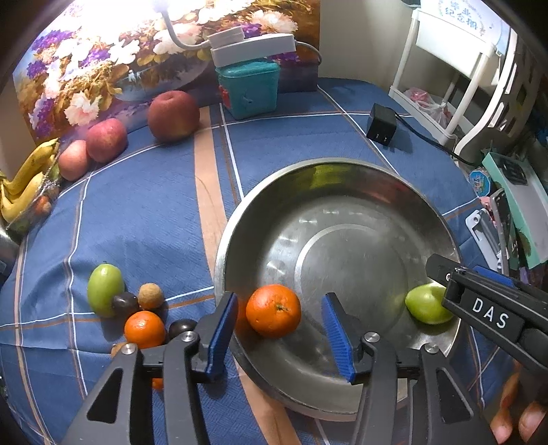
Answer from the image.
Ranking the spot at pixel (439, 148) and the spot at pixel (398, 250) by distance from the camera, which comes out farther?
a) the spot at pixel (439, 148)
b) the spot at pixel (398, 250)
a
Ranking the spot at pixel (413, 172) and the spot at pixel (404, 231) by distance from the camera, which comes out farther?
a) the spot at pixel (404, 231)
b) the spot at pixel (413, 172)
b
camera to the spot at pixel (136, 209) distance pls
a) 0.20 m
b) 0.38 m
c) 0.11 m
a
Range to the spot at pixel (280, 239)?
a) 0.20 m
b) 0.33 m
a
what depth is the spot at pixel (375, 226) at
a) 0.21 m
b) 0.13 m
a
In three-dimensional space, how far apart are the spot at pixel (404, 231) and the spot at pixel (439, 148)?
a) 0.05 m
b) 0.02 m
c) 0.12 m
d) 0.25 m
d
